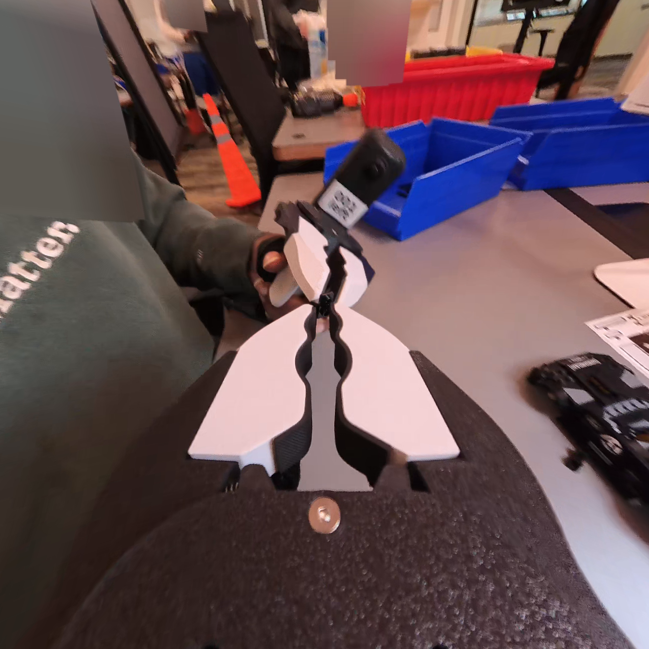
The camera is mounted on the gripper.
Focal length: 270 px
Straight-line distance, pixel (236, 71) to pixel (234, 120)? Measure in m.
4.11
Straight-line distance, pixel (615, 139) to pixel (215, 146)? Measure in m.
4.25
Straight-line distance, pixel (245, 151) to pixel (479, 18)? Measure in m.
4.29
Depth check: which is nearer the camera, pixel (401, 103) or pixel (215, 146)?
pixel (401, 103)
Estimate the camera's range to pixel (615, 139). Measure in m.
0.47
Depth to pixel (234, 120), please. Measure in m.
4.13
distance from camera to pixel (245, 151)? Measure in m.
3.40
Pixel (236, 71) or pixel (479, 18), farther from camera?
pixel (479, 18)
